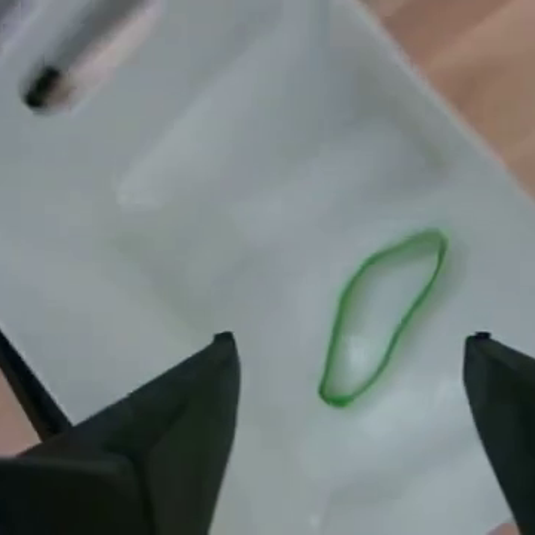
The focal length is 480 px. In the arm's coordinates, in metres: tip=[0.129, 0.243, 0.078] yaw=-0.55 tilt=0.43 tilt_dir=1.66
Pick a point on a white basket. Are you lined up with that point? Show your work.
White basket: pixel (162, 216)
Going straight down, the gripper lands at: (393, 318)
Gap right in the image ~ -0.101 m
Gap up in the image ~ 0.044 m
Image right, in the arm's axes = (cos(yaw), sin(yaw)) = (cos(-0.55), sin(-0.55)) = (0.853, -0.523)
Image up, in the arm's axes = (-sin(yaw), cos(yaw)) = (0.523, 0.853)
Move = gap right * image right + gap up * image up = -0.101 * (0.853, -0.523) + 0.044 * (0.523, 0.853) = (-0.063, 0.090) m
Goal = tip + move = (0.129, 0.243) + (-0.063, 0.090) = (0.066, 0.333) m
Distance to move = sqrt((-0.063)**2 + 0.090**2) = 0.110 m
Lined up (within 0.02 m)? 0.110 >= 0.02, so no
